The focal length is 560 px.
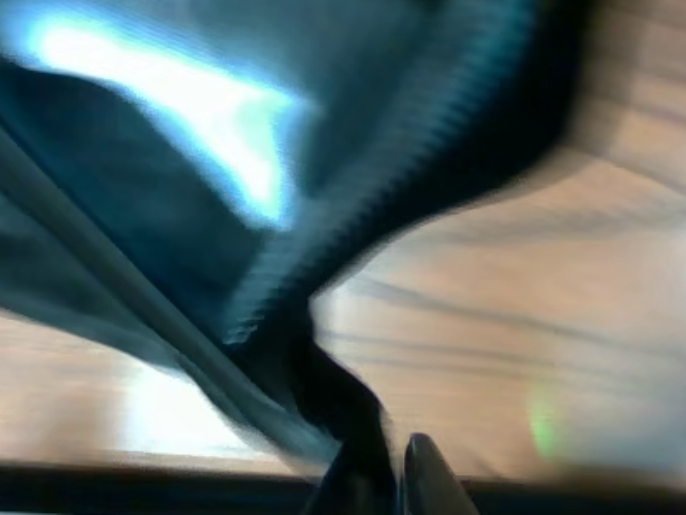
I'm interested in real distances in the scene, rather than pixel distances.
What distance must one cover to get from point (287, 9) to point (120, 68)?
1.41 inches

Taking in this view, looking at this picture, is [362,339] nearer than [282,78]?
No

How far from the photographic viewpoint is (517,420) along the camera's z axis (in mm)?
230

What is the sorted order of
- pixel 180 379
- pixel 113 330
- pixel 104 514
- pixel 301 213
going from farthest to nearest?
1. pixel 104 514
2. pixel 180 379
3. pixel 113 330
4. pixel 301 213

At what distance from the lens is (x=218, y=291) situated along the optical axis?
16.5cm

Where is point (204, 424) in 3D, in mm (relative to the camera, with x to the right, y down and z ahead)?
(-55, 67, 226)

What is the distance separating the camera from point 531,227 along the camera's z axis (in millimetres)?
146

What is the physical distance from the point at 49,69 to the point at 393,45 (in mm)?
68

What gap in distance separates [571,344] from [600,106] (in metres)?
0.096

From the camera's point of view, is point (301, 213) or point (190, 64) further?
point (301, 213)

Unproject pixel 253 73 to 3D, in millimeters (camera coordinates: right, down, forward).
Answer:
(-18, -37, 115)

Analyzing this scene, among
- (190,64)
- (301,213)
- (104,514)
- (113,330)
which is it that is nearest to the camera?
(190,64)

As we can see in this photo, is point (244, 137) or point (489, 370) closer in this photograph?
point (244, 137)

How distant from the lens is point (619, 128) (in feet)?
0.406

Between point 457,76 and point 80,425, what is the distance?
196 mm

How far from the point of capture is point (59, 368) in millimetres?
194

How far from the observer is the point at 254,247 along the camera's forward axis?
15.2cm

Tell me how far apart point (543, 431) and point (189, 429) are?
5.91 inches

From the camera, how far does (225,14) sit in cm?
10.6

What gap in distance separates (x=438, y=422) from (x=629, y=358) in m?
0.080

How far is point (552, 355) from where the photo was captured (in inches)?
7.60

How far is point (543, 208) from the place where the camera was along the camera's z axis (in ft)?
0.465

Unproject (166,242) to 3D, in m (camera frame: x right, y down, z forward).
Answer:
(-0.046, -0.004, 0.150)
